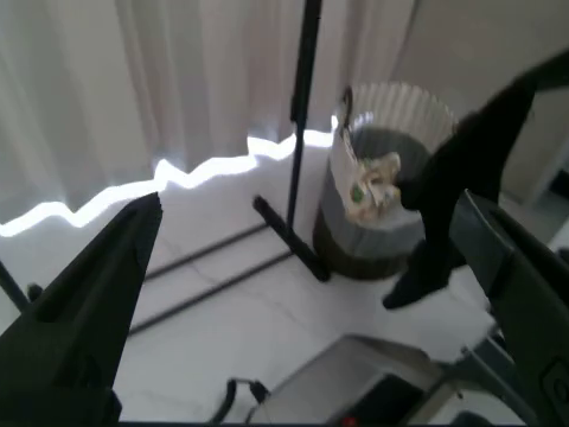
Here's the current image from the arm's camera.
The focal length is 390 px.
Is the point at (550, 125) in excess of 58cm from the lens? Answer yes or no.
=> yes
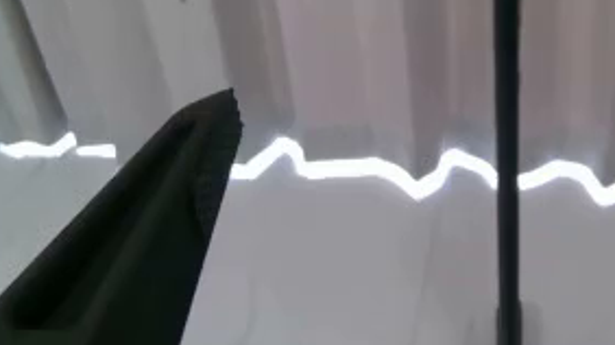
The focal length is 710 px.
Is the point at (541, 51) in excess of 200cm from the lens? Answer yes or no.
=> no
